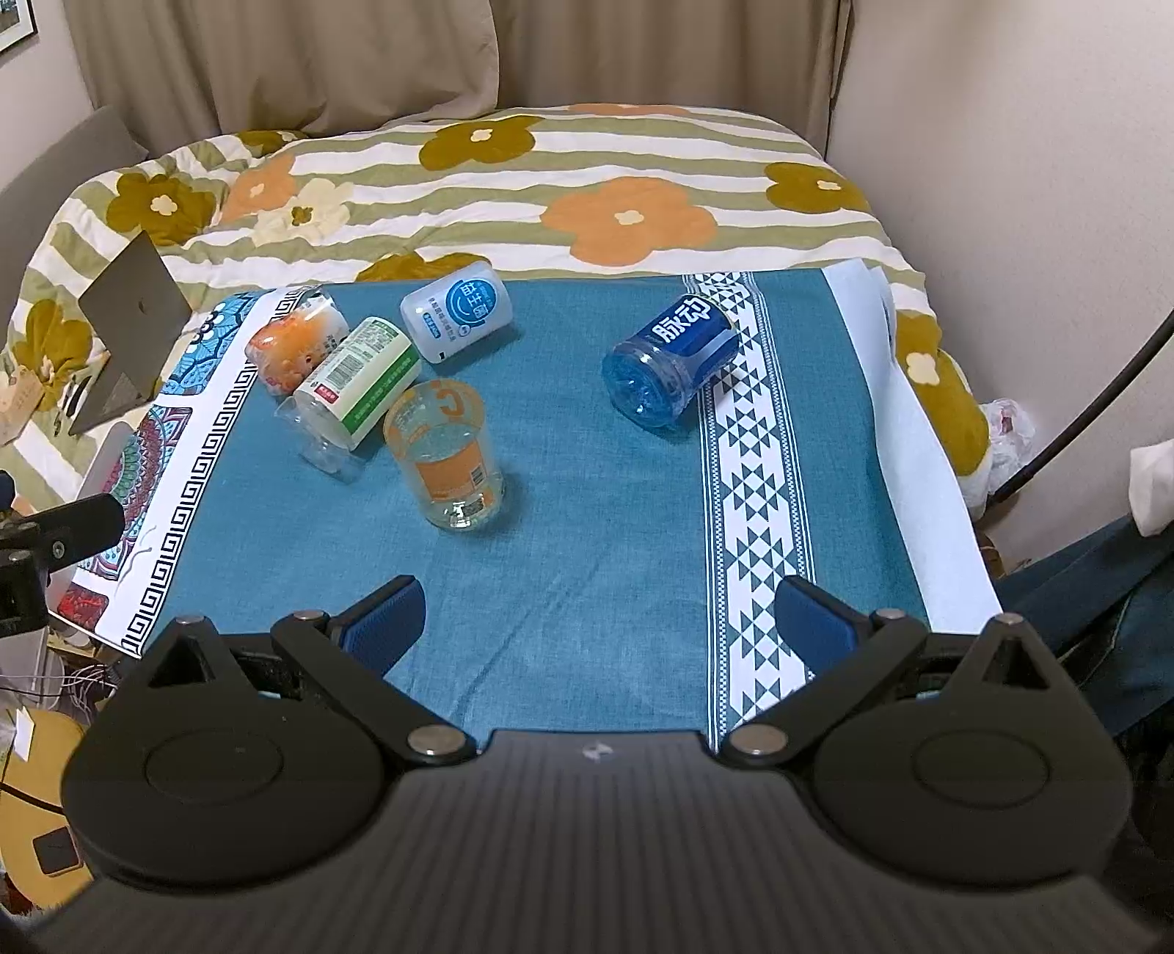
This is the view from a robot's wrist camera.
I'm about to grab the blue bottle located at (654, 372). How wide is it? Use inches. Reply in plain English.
The estimated width of the blue bottle located at (654, 372) is 2.1 inches.
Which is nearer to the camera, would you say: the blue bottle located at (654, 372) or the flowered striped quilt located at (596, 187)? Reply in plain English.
The blue bottle located at (654, 372) and the flowered striped quilt located at (596, 187) differ in depth, and the closer of them is the blue bottle.
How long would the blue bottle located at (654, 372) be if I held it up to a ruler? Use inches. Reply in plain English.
The overall length of the blue bottle located at (654, 372) works out to 4.0 inches.
